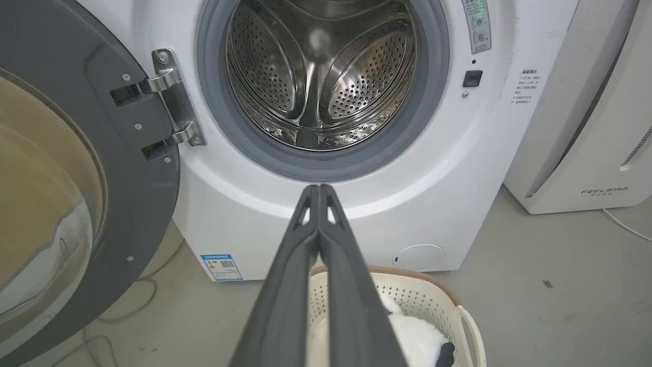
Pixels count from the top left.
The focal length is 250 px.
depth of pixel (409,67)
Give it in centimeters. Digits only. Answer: 36.3
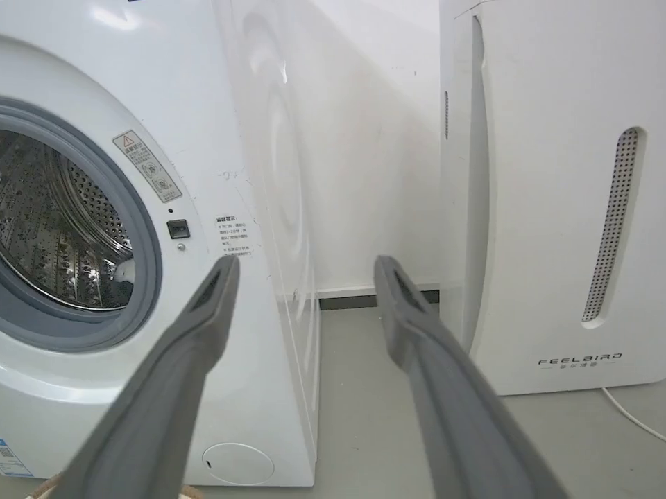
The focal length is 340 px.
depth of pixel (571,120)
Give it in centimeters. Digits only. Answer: 44.5
